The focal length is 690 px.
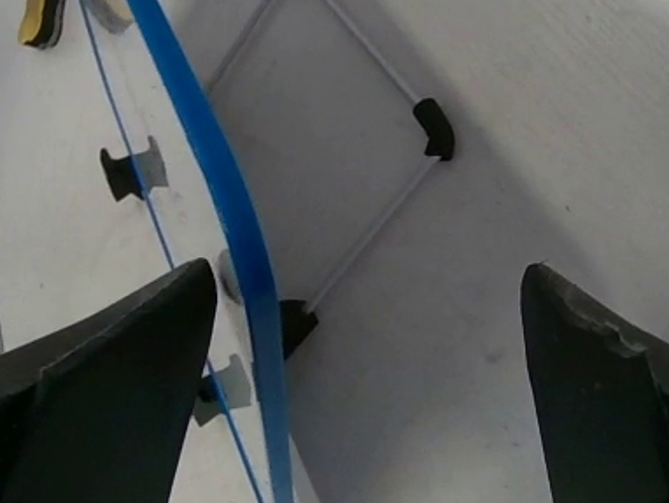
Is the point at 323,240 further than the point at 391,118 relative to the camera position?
Yes

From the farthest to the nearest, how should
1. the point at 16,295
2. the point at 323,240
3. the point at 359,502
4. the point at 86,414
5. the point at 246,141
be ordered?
1. the point at 16,295
2. the point at 246,141
3. the point at 323,240
4. the point at 359,502
5. the point at 86,414

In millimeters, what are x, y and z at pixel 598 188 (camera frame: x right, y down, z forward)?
(89, -21, 223)

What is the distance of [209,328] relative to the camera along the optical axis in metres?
0.15

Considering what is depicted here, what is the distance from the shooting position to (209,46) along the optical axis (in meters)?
0.40

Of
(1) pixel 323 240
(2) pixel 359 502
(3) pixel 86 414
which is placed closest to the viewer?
(3) pixel 86 414

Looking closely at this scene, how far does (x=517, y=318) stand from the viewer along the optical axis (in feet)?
0.79

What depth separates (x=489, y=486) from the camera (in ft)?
0.79

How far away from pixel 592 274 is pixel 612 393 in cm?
13.9

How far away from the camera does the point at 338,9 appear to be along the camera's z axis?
1.048ft

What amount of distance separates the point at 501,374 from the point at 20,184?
45.0 centimetres

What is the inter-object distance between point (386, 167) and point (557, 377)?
0.596 feet

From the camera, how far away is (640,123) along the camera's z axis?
0.21 meters

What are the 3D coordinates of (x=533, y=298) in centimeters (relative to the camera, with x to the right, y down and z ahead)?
(4.1, 1.0, 13.8)

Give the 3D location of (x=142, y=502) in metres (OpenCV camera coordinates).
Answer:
(-0.030, 0.040, 0.115)

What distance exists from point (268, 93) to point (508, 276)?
0.557 ft

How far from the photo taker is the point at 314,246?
0.32 metres

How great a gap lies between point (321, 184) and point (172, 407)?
0.20m

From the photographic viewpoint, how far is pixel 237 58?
14.75 inches

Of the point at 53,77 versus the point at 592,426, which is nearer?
the point at 592,426

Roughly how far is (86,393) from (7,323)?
494 millimetres

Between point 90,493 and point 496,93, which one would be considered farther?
point 496,93

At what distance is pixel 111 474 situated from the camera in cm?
10.2
